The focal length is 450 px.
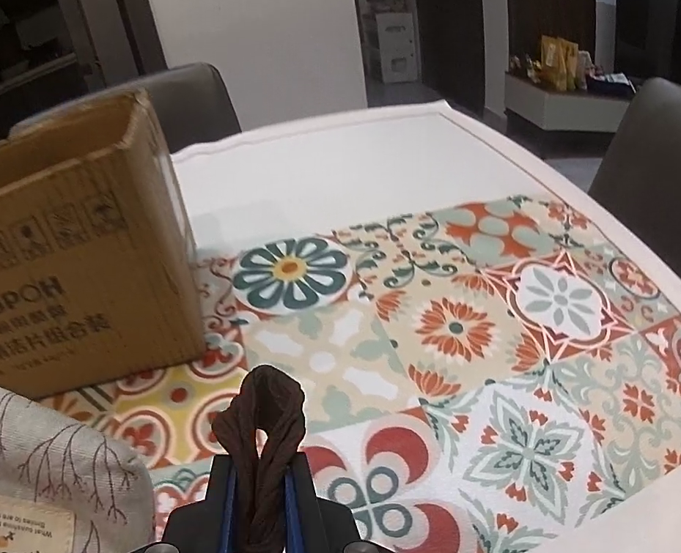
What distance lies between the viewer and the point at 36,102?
104.16 inches

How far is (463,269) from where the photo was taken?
0.339 meters

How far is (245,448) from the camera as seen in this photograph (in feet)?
0.355

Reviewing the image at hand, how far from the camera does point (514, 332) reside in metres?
0.286

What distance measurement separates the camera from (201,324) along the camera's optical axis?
282mm

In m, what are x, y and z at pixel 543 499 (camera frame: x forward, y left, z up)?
(0.195, -0.109, -0.107)

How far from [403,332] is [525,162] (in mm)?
313

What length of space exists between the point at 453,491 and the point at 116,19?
1544 mm

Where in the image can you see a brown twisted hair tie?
[262,430]

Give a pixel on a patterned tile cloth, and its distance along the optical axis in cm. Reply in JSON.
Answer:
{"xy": [507, 357], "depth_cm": 27.0}

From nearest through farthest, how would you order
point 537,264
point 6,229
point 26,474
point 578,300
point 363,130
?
point 26,474, point 6,229, point 578,300, point 537,264, point 363,130

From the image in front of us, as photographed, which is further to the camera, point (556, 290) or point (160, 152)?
point (556, 290)

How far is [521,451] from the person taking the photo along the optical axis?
0.218 m

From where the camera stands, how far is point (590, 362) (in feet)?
0.858

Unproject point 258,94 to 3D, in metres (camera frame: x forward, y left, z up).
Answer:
(1.329, 0.234, 0.581)

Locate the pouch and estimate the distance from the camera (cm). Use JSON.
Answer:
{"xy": [31, 503], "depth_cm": 10.9}

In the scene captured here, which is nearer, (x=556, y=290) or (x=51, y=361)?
(x=51, y=361)

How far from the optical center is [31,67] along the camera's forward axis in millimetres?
2610

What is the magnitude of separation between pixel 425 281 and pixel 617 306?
15.5 centimetres

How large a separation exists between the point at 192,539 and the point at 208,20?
1392mm
